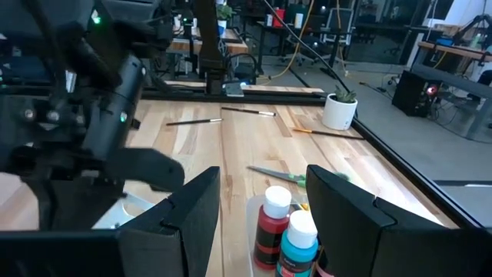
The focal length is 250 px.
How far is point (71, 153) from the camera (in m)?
0.197
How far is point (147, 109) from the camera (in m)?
0.649
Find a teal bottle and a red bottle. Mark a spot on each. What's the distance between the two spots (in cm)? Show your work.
Teal bottle: at (298, 240), depth ≈ 22.5 cm
Red bottle: at (270, 223), depth ≈ 24.8 cm
Offset across the image ≈ 2.5 cm
Depth offset = 24.8 - 22.5 = 2.3 cm
Straight-line distance = √(offset across the image² + depth offset²) = √(2.5² + 2.3²) = 3.4 cm
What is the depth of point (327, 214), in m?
0.086
